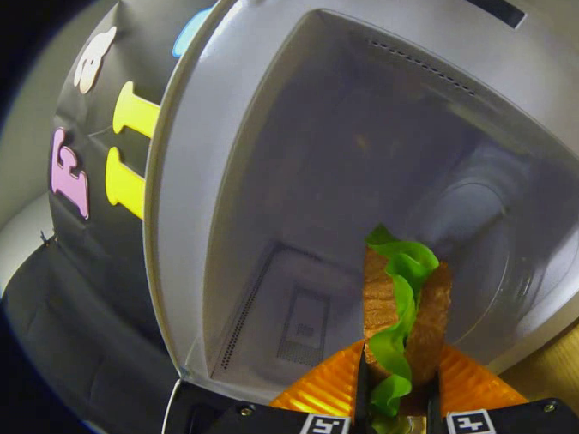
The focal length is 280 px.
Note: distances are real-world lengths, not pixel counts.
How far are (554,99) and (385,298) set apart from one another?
0.354ft

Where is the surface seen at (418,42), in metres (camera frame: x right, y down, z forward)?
(0.030, -0.058, 0.057)

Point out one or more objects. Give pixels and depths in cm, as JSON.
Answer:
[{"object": "sandwich", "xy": [404, 315], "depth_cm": 9.4}]

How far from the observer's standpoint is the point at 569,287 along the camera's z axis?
8.0 centimetres

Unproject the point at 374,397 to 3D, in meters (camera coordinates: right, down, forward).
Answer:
(0.026, 0.082, 0.085)

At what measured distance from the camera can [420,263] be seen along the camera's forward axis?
104 mm

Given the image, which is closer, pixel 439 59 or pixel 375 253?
pixel 439 59

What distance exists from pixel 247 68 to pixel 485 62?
0.068 m

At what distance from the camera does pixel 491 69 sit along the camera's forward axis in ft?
0.172

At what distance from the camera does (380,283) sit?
109mm

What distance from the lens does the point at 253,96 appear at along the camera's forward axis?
74 millimetres

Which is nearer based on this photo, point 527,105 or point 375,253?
point 527,105

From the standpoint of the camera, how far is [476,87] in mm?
63

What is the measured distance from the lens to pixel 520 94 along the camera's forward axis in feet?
0.174

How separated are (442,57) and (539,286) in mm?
147

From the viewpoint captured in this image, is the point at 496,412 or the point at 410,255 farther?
the point at 410,255

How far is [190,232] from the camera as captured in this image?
0.340 ft

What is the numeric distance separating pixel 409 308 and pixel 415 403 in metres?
0.049
